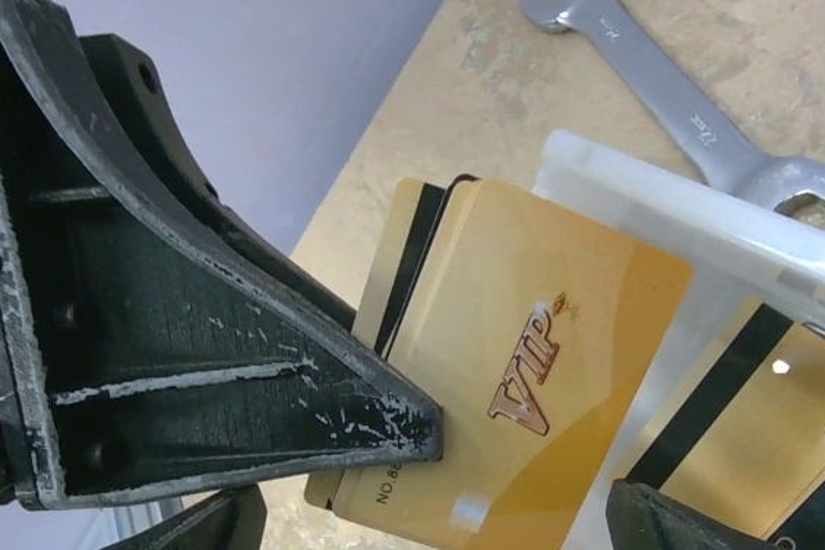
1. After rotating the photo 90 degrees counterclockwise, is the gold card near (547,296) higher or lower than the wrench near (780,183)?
lower
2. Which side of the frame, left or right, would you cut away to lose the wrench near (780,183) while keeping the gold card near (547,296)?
right
